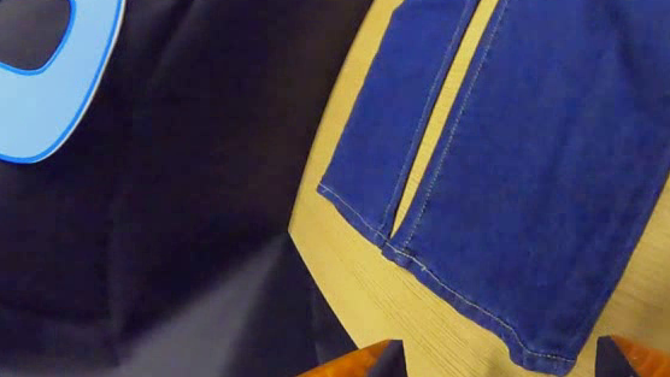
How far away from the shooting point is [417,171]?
0.321m

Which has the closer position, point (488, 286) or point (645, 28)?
point (645, 28)

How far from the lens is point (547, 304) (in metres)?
0.178

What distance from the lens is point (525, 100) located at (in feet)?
0.712

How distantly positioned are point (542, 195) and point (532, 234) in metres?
0.027

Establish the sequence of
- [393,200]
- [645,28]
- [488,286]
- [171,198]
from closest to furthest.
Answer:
[645,28] → [488,286] → [393,200] → [171,198]

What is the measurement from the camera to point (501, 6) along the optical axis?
254 millimetres

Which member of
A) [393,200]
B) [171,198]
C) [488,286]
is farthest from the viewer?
[171,198]

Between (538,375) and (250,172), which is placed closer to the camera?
(538,375)

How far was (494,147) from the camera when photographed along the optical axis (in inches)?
9.34

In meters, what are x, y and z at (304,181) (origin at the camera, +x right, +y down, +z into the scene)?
(-0.050, -0.012, 0.612)

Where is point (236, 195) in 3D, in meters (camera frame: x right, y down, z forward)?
(-0.149, 0.013, 0.563)

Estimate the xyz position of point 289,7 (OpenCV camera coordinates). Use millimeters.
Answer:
(-86, -276, 491)

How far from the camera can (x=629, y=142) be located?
14.6 centimetres

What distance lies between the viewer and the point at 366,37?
1.709 feet

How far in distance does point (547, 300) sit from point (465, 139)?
14.5 centimetres

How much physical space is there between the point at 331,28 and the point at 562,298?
0.517 m

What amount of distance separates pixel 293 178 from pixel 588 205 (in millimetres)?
491

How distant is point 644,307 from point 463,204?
148 millimetres

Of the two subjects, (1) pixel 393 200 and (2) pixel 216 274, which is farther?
(2) pixel 216 274

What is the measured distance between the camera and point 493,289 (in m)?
0.218

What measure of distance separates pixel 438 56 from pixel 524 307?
10.06 inches

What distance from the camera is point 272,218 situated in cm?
61.7
